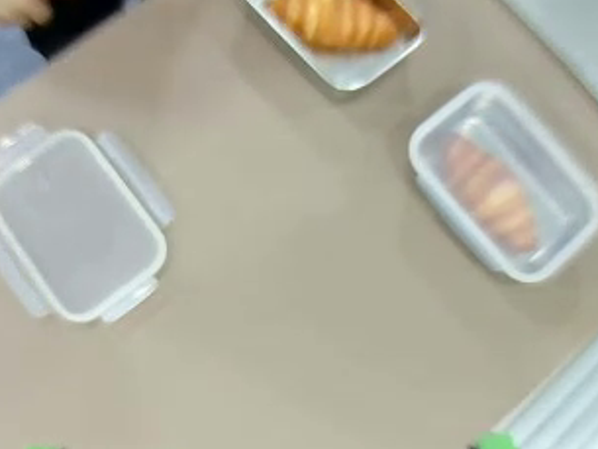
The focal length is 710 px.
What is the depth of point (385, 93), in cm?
74.5
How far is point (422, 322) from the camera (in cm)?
69.3
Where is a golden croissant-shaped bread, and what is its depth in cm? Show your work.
Pixel: (334, 20)
Edges: (279, 18), (391, 18)
Size in pixels = 391 − 279 = 112 px
Physical size ≈ 12.1 cm
Depth = focal length × physical size / size in pixels = 710 × 12.1 / 112 = 76.7 cm
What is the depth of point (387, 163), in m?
0.727
